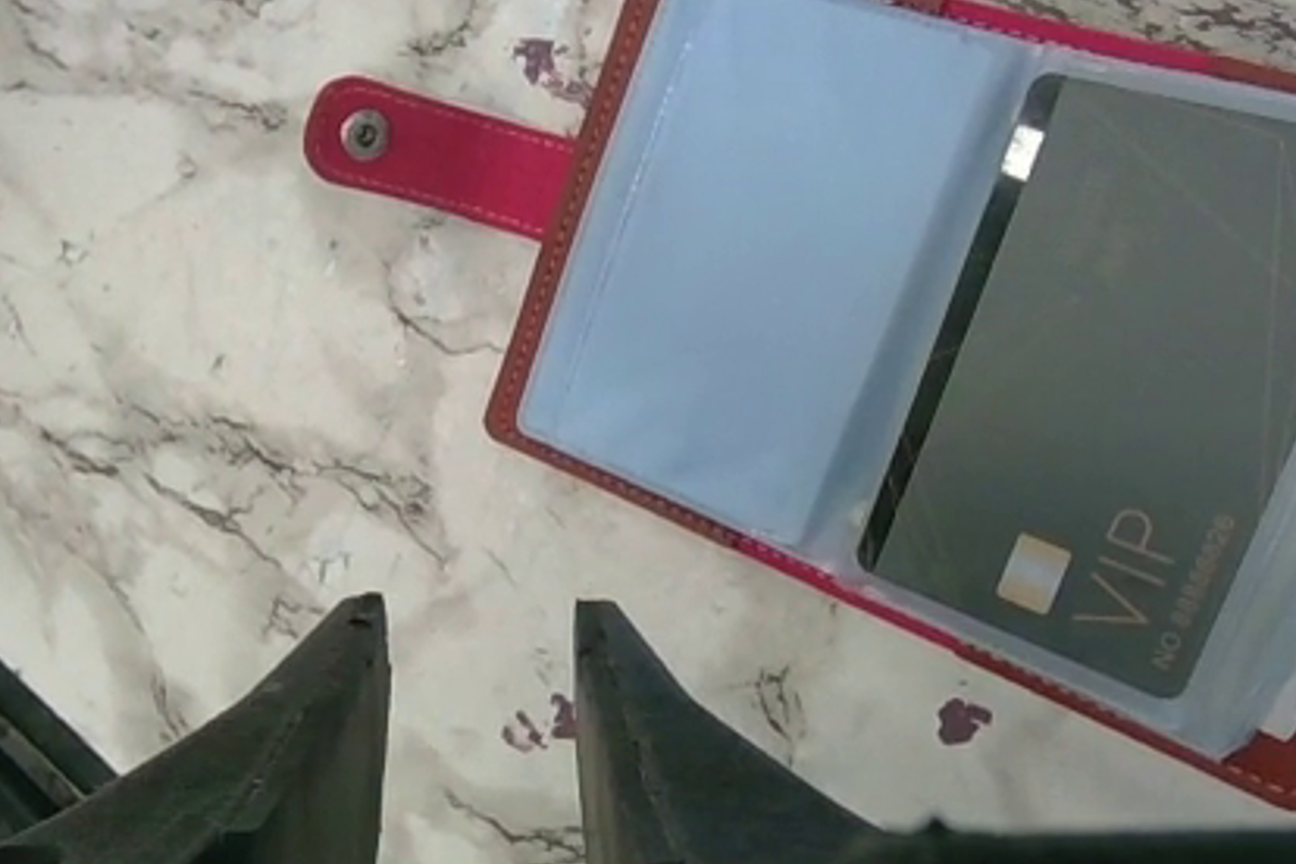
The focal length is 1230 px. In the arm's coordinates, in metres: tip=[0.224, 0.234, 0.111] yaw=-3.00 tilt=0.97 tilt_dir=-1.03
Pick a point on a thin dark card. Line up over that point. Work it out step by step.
Thin dark card: pixel (1175, 255)
Where the gripper would land: (748, 561)
Error right in the image ≈ 0.073 m
Error up in the image ≈ 0.050 m
Image right, in the arm's axes = (cos(yaw), sin(yaw)) = (cos(-3.00), sin(-3.00)) = (-0.990, -0.141)
Image up, in the arm's axes = (-sin(yaw), cos(yaw)) = (0.141, -0.990)
Move = error right × image right + error up × image up = 0.073 × (-0.990, -0.141) + 0.050 × (0.141, -0.990) = (-0.065, -0.060) m
New position = tip + move = (0.224, 0.234) + (-0.065, -0.060) = (0.159, 0.174) m
Length of the move = √((-0.065)² + (-0.060)²) = 0.088 m
Lined up to begin with (within 0.02 m)? 0.088 ≥ 0.02, so no
